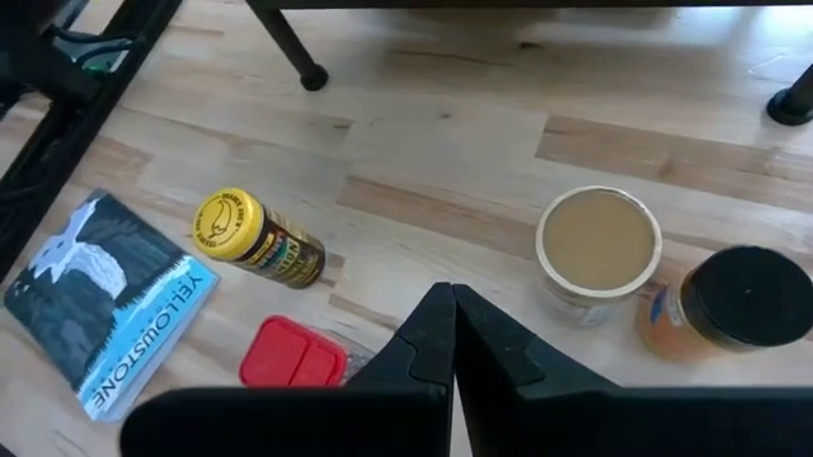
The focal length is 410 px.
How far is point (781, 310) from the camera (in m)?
0.173
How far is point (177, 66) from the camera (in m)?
0.514
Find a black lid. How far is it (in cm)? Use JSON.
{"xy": [741, 301], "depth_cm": 17.8}
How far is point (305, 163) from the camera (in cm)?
40.7
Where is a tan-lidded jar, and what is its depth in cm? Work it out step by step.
Position in the image: (597, 244)
Edges: (547, 206), (634, 293)
Span in pixels = √((634 - 547)² + (293 - 206)²) = 123 px
Real span ≈ 5.8 cm
Depth = focal length · real span / span in pixels = 410 · 5.8 / 123 = 19.3 cm
